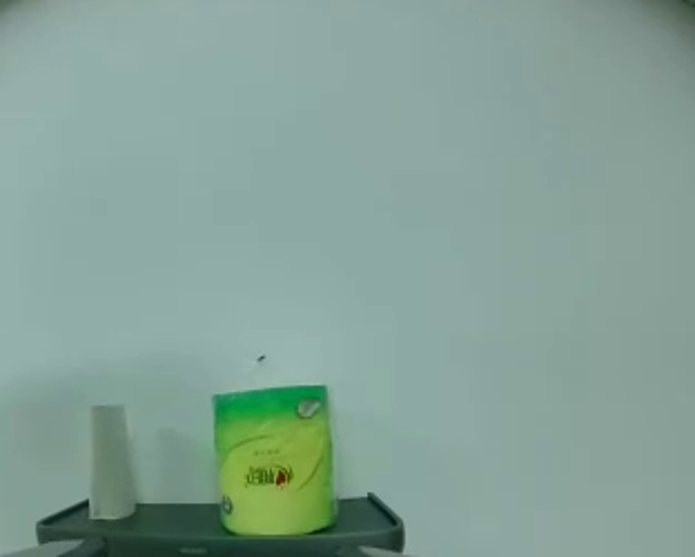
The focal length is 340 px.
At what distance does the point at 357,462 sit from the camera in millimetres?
286

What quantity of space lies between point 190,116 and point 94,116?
16.3cm

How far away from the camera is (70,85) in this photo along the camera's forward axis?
0.43 meters

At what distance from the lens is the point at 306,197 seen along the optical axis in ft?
1.24

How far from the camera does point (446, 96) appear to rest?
47.0 cm

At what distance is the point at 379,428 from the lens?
30.0 cm

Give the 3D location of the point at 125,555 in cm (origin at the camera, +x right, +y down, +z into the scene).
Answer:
(-13.9, 19.0, 14.3)

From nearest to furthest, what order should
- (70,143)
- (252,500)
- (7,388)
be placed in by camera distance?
(252,500), (7,388), (70,143)

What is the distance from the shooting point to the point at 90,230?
331 mm

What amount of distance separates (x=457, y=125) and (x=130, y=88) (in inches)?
17.97

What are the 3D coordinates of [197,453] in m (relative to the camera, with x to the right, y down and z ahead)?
(-0.132, 0.162, 0.260)

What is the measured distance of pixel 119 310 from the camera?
11.78 inches

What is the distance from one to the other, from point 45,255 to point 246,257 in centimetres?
26.3

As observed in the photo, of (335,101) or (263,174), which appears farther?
(335,101)

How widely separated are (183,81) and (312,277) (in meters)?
0.36

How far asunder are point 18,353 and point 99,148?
30.3 centimetres

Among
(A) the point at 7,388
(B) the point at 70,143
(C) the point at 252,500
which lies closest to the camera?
(C) the point at 252,500

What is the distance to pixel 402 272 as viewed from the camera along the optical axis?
1.180 ft

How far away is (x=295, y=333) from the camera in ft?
1.05

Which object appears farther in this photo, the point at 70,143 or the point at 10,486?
the point at 70,143

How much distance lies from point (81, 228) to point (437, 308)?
41.6 centimetres

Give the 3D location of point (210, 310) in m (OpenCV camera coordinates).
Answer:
(-0.133, 0.029, 0.315)

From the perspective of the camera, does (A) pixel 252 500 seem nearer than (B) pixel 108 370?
Yes
